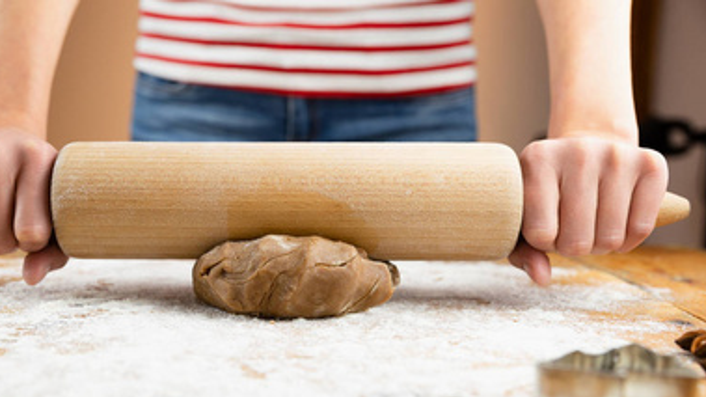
Query: Depth of the ball of brown dough at (291, 278) from the viewer? Measure in m.
Result: Roughly 0.545 metres.
Query: The metal cookie cutter at (621, 384) — depth? Measure in m.
Result: Roughly 0.400 metres.
Query: From where this photo was taken, how far away is the wooden rolling pin at (287, 198)? Measure in m.
Result: Roughly 0.566 metres.
Query: Okay, how far behind the surface at (233, 293) does the surface at (8, 19) sit? Measure in m.
Result: Roughly 0.095 metres.
